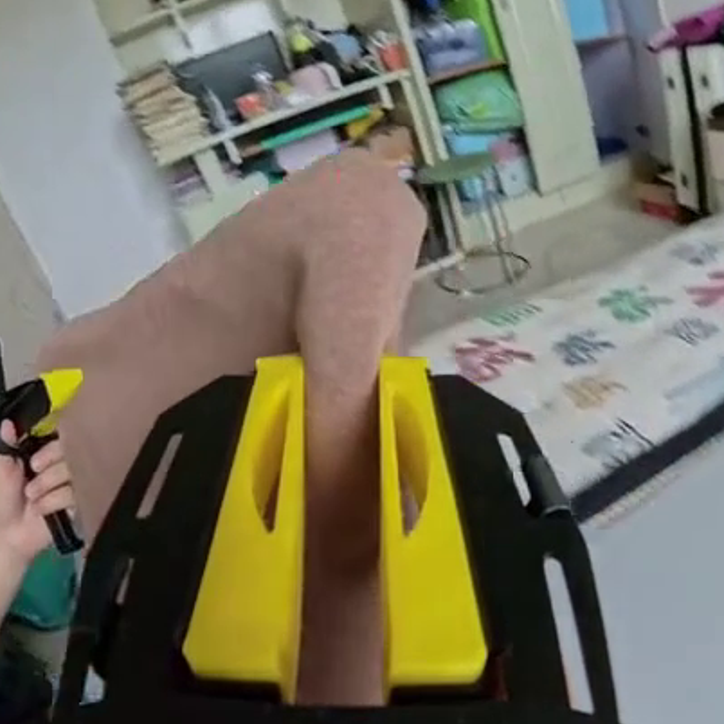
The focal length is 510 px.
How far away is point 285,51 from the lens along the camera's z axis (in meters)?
3.576

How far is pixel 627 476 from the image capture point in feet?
2.435

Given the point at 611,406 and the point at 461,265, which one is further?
the point at 461,265

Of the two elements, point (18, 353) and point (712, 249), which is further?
point (18, 353)

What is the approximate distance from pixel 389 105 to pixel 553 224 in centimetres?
161.2

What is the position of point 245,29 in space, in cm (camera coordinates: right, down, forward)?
(-89.9, -263.7, 348.3)

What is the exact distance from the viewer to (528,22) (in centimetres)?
324.7

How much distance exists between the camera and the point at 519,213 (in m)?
3.982

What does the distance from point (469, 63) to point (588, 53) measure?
1.151 meters

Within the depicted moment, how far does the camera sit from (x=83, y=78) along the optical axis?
3.346 meters

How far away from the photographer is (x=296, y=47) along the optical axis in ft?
11.630

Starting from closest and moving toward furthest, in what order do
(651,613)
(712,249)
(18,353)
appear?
(651,613)
(712,249)
(18,353)

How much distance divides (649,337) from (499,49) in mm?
3310

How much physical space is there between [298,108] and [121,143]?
5.119 feet

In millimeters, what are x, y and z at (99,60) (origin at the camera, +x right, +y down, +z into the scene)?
(-2065, -2421, 3326)

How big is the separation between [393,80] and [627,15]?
2.132 metres

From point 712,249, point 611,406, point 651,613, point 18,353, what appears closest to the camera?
point 651,613

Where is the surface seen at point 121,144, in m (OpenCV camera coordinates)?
(-1.938, -1.774, 3.644)

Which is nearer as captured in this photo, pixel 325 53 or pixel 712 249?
pixel 712 249

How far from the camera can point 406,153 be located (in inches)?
143.81

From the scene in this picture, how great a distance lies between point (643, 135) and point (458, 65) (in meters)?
1.851

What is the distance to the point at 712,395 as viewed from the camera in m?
0.831

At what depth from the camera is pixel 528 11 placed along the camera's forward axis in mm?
3212
